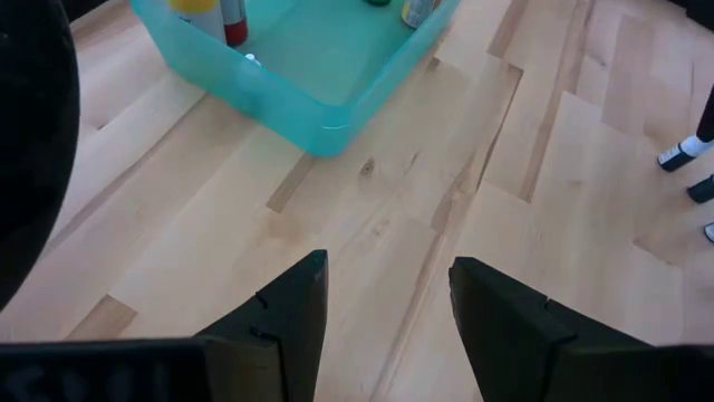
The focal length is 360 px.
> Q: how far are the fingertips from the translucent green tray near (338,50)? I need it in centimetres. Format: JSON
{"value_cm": 27.9}
